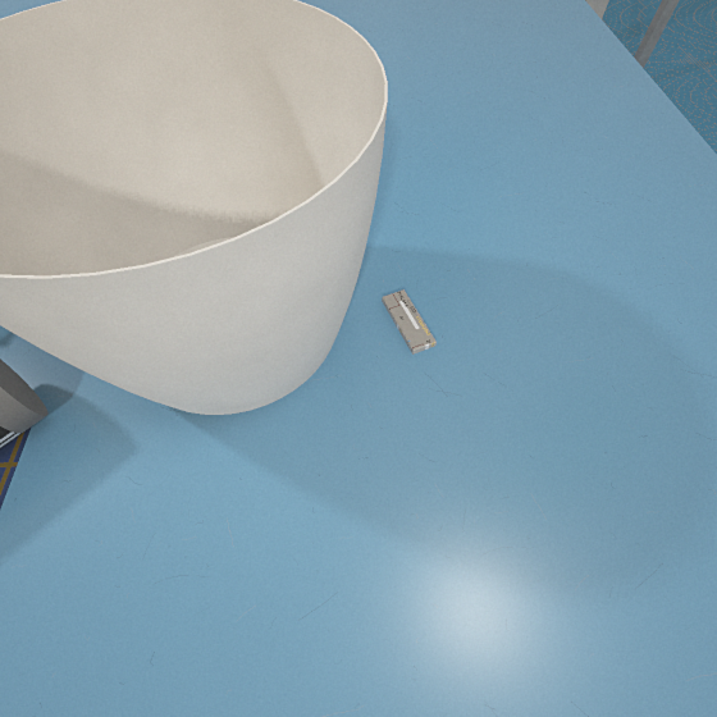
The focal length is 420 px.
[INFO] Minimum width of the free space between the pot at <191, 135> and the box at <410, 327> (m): 0.03
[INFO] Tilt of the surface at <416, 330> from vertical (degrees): 90
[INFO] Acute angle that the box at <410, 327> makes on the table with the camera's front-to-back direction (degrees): 23
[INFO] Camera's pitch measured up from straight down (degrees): 31
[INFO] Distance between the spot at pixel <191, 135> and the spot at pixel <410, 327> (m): 0.20
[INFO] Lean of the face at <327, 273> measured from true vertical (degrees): 6
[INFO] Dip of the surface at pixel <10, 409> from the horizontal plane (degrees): 75
